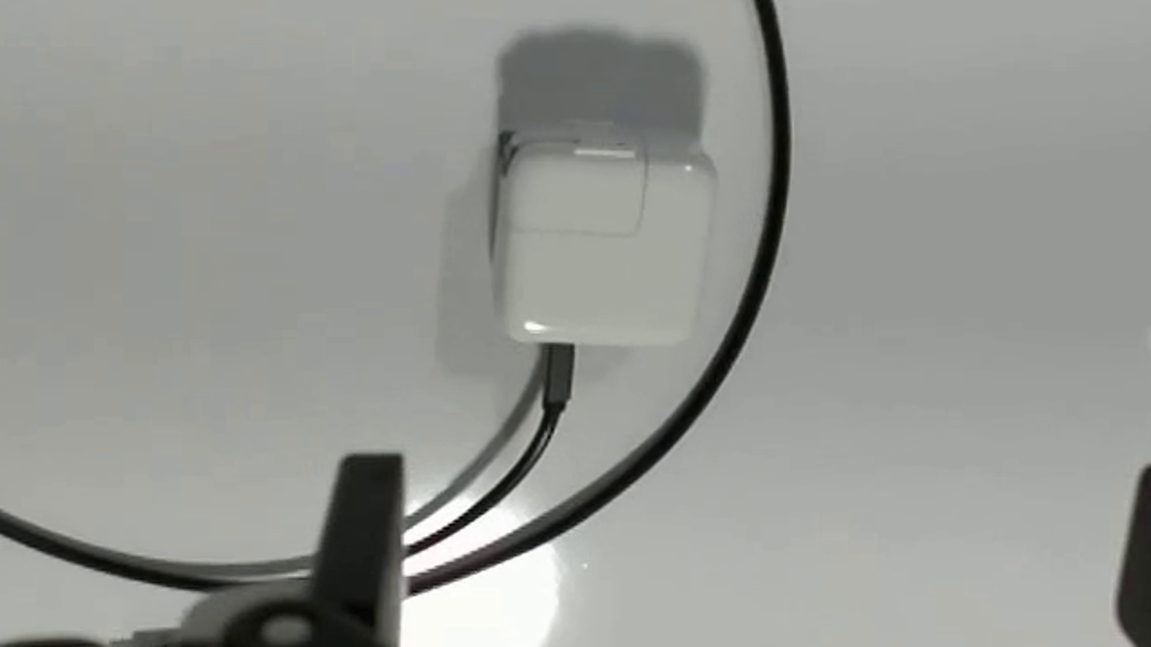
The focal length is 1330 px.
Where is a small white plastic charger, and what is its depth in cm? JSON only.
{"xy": [606, 191], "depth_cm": 28.2}
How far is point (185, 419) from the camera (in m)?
0.33
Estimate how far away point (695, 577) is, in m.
0.36
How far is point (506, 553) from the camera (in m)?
0.35
